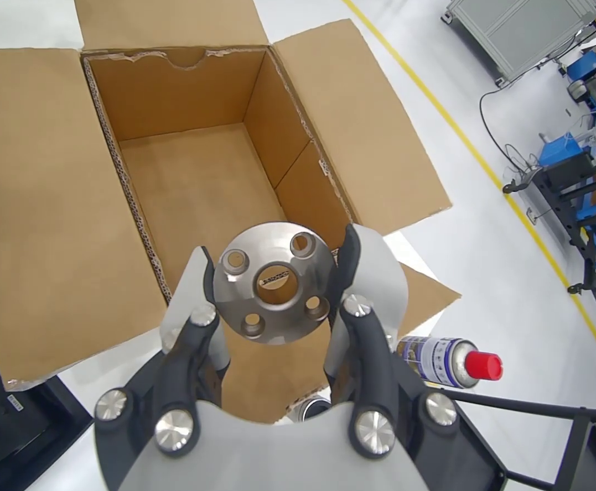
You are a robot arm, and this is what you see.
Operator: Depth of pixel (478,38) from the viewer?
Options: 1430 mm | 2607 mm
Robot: 2607 mm
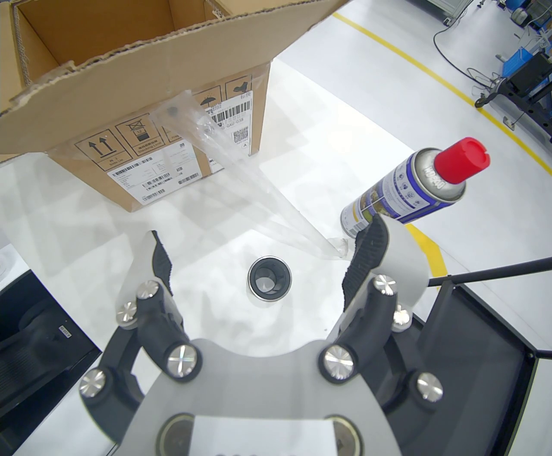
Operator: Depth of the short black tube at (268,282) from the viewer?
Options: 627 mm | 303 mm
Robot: 303 mm
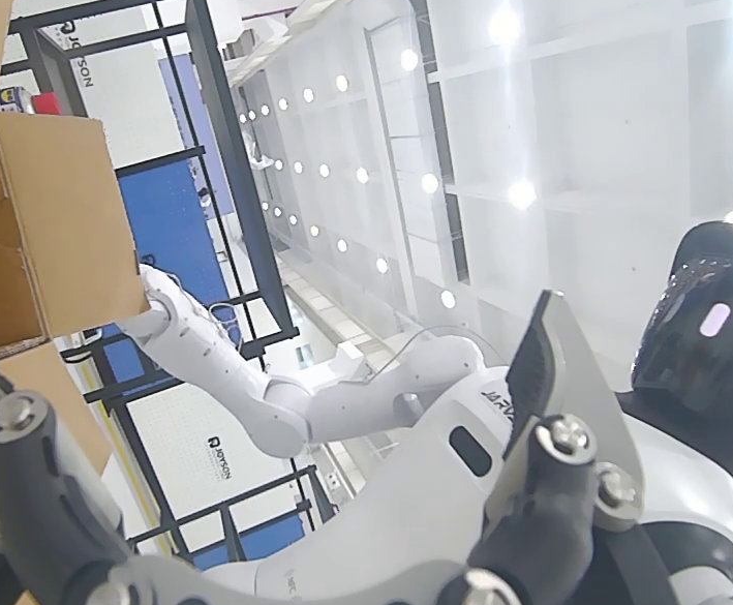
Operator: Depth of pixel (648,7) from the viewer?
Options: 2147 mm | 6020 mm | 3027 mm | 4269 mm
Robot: 3027 mm
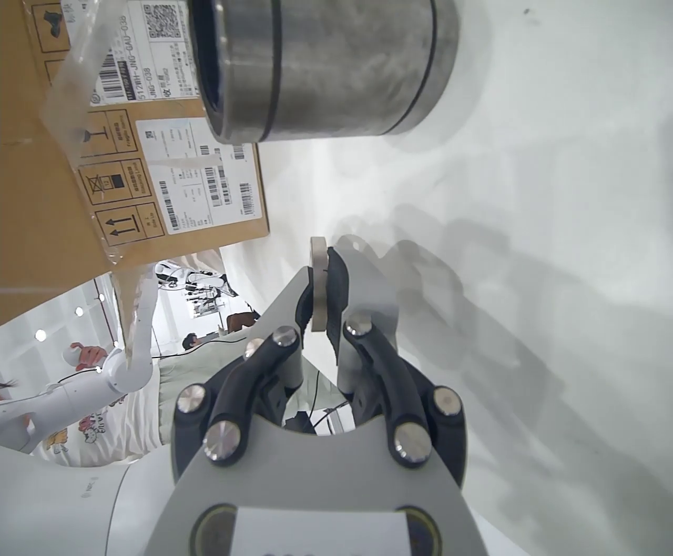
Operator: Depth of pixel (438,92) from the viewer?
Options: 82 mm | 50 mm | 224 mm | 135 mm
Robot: 82 mm
